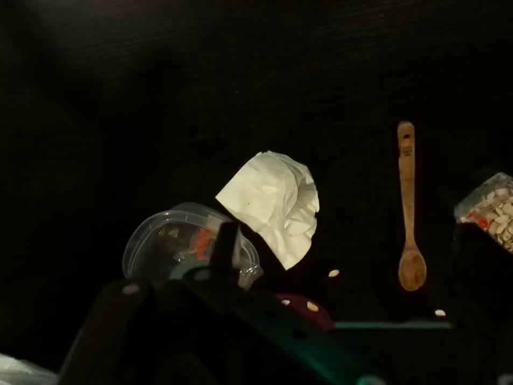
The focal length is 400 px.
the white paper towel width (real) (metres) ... 0.14
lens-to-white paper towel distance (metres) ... 0.57
